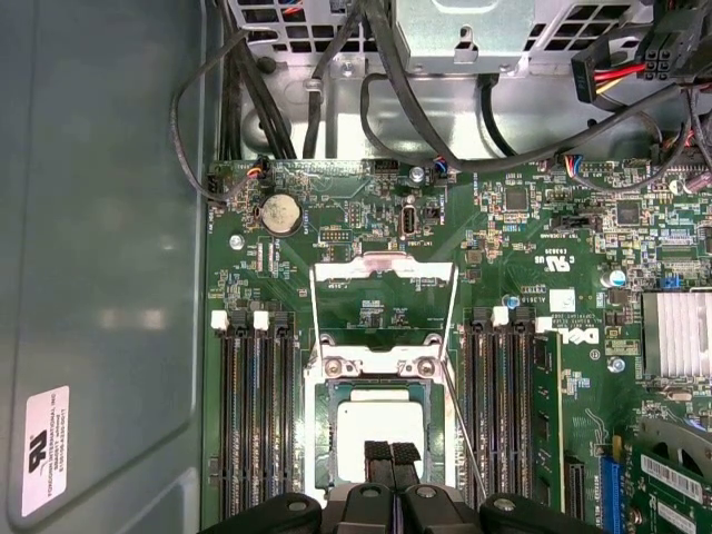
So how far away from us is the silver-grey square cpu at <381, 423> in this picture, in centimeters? The depth is 21.5 cm.
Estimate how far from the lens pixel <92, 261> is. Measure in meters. About 0.139 m from the camera.
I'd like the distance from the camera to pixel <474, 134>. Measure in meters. Roughly 0.246 m.
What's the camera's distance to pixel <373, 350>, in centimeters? It's roughly 21.5 cm from the lens.
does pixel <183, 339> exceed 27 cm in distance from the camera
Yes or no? No
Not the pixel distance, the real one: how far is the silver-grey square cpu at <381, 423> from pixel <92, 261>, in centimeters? I'd say 14.5 cm.
